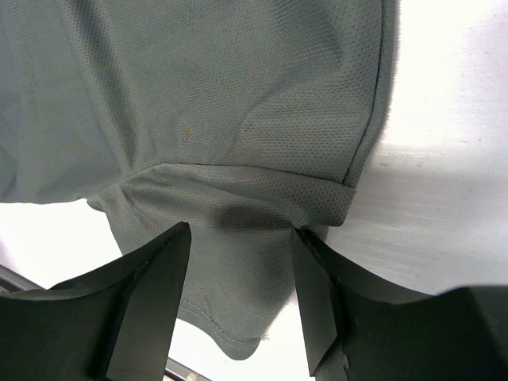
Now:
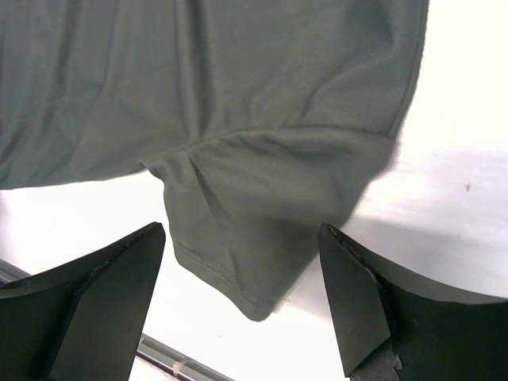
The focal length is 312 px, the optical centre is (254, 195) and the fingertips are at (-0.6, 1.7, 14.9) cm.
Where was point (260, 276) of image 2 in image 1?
[234, 315]
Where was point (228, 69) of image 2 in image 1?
[142, 82]
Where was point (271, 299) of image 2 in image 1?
[252, 338]
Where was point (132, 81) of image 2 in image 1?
[48, 95]
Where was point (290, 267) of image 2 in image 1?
[266, 305]
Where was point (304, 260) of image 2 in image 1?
[279, 298]
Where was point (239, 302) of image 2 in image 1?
[218, 341]
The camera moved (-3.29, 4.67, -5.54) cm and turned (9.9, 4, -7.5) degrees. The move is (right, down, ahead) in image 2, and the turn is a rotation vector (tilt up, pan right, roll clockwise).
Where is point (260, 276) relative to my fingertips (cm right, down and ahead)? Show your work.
Same point in image 1: (234, 315)
Lens distortion: small
With the camera's turn undone = (234, 315) rotated by (-9.9, -4, 7.5) degrees = (188, 378)
Shift in y = 378 - 276 = 102 px
Pixels from centre = 378 - 195 = 183 px
Depth = (focal length * move down - pixels from centre * move ahead) / shift = (312 * 4.67 - 183 * (-5.54)) / 102 = (1457.04 - (-1013.82)) / 102 = 2470.86 / 102 = 24.2 cm
Right of the camera = (x - centre x) * depth / focal length = (260 - 254) * 24.2 / 312 = 0.5 cm
Down from the camera = (y - centre y) * depth / focal length = (276 - 195) * 24.2 / 312 = 6.3 cm
Offset = (right, down, depth) - fingertips = (0.5, 6.3, 24.2) - (-0.6, 1.7, 14.9) = (1.1, 4.6, 9.3) cm
If I closed now, would that point be between the fingertips? no
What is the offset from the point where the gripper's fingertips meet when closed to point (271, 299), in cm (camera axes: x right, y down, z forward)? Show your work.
Same point in image 1: (252, 338)
Lens distortion: small
With the camera's turn undone = (252, 338) rotated by (-9.9, -4, 7.5) degrees = (204, 407)
Shift in y = 407 - 299 = 108 px
Pixels from centre = 407 - 195 = 212 px
Depth = (focal length * move down - pixels from centre * move ahead) / shift = (312 * 4.67 - 212 * (-5.54)) / 108 = (1457.04 - (-1174.48)) / 108 = 2631.52 / 108 = 24.4 cm
Right of the camera = (x - centre x) * depth / focal length = (271 - 254) * 24.4 / 312 = 1.3 cm
Down from the camera = (y - centre y) * depth / focal length = (299 - 195) * 24.4 / 312 = 8.1 cm
Offset = (right, down, depth) - fingertips = (1.3, 8.1, 24.4) - (-0.6, 1.7, 14.9) = (1.9, 6.4, 9.5) cm
If I closed now, would that point be between the fingertips? no
